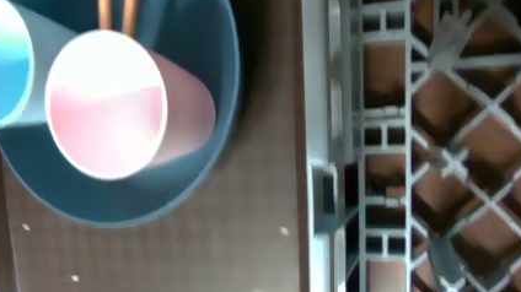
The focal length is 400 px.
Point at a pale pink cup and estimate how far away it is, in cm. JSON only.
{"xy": [128, 103], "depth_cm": 25.8}
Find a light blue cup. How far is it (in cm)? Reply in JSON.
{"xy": [0, 42], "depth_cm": 25.4}
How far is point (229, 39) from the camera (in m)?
0.268
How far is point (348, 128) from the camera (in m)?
0.203
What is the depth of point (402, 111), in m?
0.235
